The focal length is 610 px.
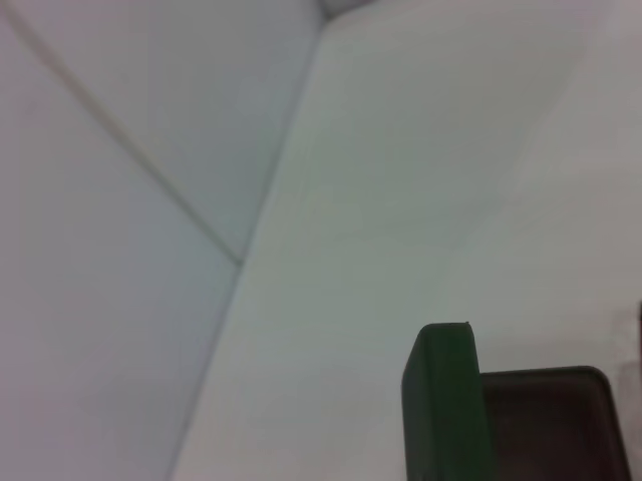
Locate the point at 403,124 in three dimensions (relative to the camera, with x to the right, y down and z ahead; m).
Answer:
(0.082, -0.110, 0.565)

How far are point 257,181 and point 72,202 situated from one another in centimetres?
20.6

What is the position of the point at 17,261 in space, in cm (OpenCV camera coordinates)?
(-16.9, 1.0, 35.1)

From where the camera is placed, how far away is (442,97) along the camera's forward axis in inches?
21.97

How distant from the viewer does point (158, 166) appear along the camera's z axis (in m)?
0.460

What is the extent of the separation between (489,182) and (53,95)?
309mm

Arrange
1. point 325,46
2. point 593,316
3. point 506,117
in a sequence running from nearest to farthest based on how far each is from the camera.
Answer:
1. point 593,316
2. point 506,117
3. point 325,46

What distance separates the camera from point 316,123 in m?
0.644

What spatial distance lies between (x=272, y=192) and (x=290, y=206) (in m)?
0.023

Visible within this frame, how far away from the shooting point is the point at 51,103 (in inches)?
15.03

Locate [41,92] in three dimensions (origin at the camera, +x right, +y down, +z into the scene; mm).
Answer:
(-166, -92, 376)

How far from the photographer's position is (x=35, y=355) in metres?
0.355

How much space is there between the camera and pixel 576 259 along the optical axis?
38.9cm

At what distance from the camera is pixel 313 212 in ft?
1.838

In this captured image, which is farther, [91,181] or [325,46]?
[325,46]

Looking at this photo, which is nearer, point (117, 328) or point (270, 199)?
point (117, 328)

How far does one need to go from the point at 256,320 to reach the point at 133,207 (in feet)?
0.456

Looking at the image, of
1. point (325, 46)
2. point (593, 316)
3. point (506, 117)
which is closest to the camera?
point (593, 316)

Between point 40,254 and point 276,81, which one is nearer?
point 40,254

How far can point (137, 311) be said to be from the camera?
42.3 cm

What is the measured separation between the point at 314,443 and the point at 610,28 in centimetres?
40.0

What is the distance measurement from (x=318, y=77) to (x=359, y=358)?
0.369m

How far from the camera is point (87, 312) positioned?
38.7cm
